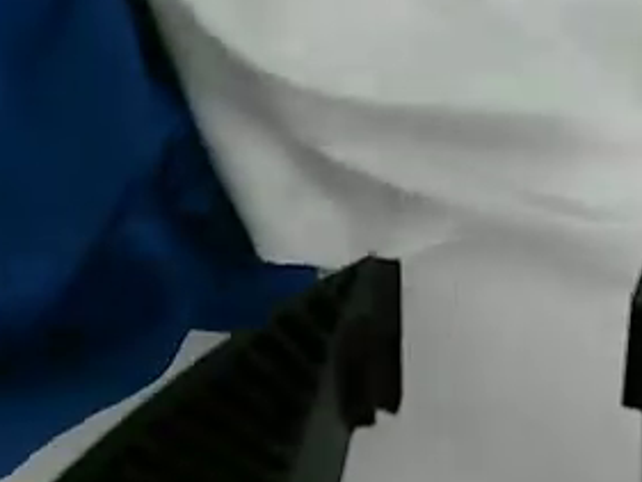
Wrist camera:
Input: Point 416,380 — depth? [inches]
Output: 8.4
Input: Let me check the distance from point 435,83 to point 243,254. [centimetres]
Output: 5.3
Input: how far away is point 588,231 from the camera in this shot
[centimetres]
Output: 19.7
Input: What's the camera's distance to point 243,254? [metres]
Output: 0.215
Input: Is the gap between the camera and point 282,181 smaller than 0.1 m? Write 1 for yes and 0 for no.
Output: 0
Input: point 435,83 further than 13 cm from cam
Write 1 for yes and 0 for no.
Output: 1
